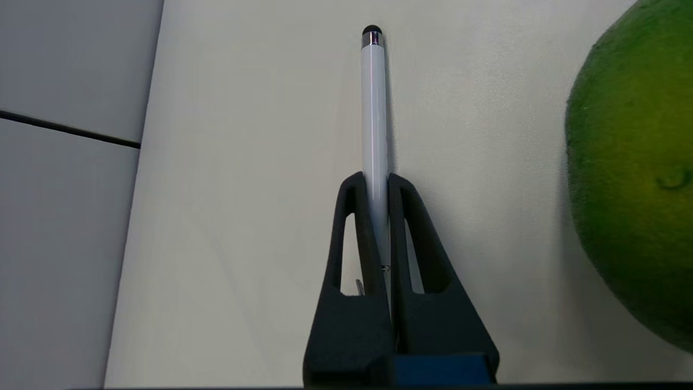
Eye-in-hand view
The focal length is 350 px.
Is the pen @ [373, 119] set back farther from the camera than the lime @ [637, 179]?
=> Yes
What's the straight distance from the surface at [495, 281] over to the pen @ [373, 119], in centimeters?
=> Approx. 7.1 centimeters
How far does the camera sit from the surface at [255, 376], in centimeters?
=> Approx. 15.5 centimeters
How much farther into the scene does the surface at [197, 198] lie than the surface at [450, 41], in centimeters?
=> Approx. 4.8 centimeters
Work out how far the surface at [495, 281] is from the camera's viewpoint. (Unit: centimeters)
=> Approx. 11.7 centimeters
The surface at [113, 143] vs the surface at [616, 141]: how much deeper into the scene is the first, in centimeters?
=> Approx. 12.7 centimeters
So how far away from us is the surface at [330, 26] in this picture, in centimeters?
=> Approx. 15.6 centimeters
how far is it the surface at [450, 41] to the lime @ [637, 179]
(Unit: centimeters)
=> Approx. 9.3 centimeters
